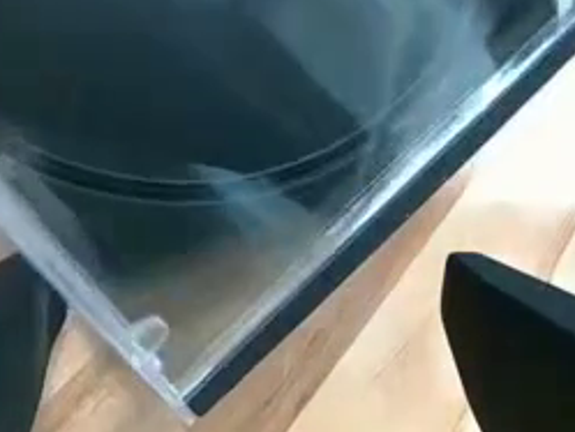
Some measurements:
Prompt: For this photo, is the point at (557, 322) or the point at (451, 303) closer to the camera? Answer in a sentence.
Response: The point at (557, 322) is the nearer one.

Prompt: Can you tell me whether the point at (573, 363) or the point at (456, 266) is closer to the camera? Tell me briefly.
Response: The point at (573, 363), by the look of it.

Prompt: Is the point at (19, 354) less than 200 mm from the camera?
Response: yes

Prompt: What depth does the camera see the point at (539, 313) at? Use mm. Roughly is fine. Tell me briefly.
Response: Looks like 90 mm.

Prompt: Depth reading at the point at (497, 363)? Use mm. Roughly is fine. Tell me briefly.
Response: Looks like 98 mm.

